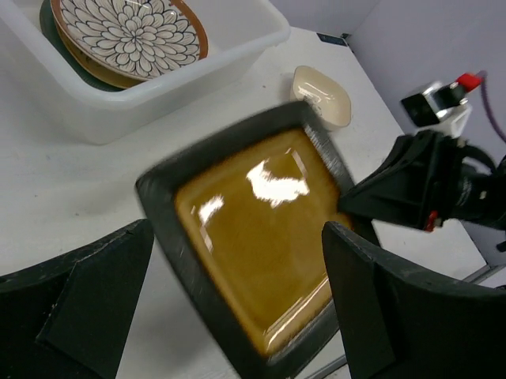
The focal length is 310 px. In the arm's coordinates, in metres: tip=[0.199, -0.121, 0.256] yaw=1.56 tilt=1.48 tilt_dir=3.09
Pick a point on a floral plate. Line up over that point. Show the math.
Floral plate: pixel (143, 39)
Going straight down, the gripper lands at: (184, 276)
Gap right in the picture ≈ -0.081 m
Gap up in the picture ≈ 0.366 m
Picture right, in the arm's axes = (cos(yaw), sin(yaw)) = (cos(1.56), sin(1.56)) = (0.011, 1.000)
Picture up, in the arm's axes = (-sin(yaw), cos(yaw)) = (-1.000, 0.011)
Move = gap right × picture right + gap up × picture up = -0.081 × (0.011, 1.000) + 0.366 × (-1.000, 0.011) = (-0.367, -0.077) m
New position = tip + move = (0.199, -0.121) + (-0.367, -0.077) = (-0.168, -0.198) m
Length of the move = √((-0.367)² + (-0.077)²) = 0.375 m
Lined up to begin with (within 0.02 m)? 0.375 ≥ 0.02, so no
